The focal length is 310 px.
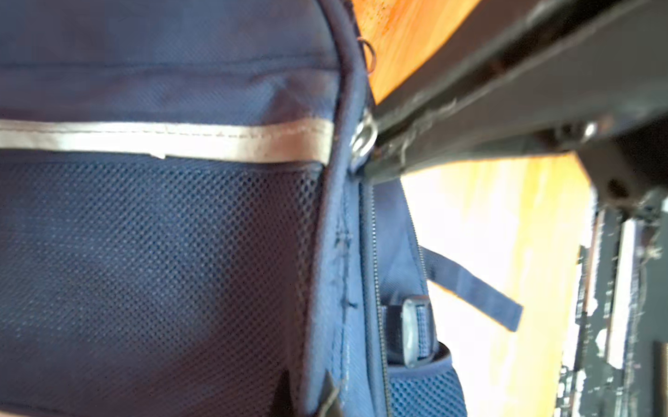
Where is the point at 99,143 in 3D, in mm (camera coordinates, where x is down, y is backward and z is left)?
(-17, -81, 66)

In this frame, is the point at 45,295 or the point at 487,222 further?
the point at 487,222

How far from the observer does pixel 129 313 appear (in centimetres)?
8.8

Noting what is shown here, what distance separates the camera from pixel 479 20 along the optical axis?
0.08 m

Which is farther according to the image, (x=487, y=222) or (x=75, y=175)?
(x=487, y=222)

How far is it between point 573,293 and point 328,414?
34.8cm

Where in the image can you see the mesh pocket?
[94, 254]

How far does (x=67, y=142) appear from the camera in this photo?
0.267ft

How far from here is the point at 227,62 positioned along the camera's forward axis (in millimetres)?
80

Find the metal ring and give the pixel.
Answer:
[364,139]

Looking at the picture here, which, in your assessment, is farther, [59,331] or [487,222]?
[487,222]

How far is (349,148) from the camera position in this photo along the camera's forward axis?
0.257ft

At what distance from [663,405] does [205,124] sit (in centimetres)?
46.5

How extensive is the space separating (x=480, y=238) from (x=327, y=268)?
275 mm

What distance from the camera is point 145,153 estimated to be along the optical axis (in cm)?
8.2

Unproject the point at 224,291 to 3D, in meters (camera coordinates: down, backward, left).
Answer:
(0.022, -0.085, 0.031)

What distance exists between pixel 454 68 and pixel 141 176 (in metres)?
0.09

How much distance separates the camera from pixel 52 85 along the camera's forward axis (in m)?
0.08

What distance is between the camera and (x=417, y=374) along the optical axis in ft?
0.54
